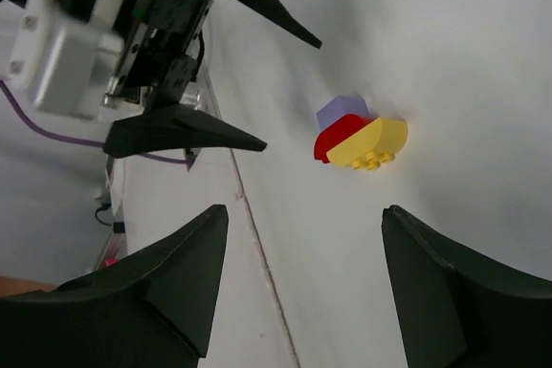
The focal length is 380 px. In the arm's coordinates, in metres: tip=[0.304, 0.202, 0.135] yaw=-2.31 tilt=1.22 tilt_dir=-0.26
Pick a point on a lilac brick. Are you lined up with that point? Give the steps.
Lilac brick: pixel (341, 106)
Going straight down, the gripper lands at: (484, 211)
Error right in the picture: about -0.099 m
Error up in the picture: about 0.085 m
Picture right, in the arm's axes = (cos(yaw), sin(yaw)) = (cos(-2.31), sin(-2.31)) = (-0.674, -0.739)
Picture up, in the arm's axes = (-sin(yaw), cos(yaw)) = (0.739, -0.674)
Move = error right * picture right + error up * picture up = -0.099 * (-0.674, -0.739) + 0.085 * (0.739, -0.674) = (0.130, 0.016) m
Goal = tip + move = (0.304, 0.202) + (0.130, 0.016) = (0.434, 0.218) m
Length of the move = sqrt(0.130^2 + 0.016^2) = 0.131 m
Lined up (within 0.02 m)? 0.131 >= 0.02, so no
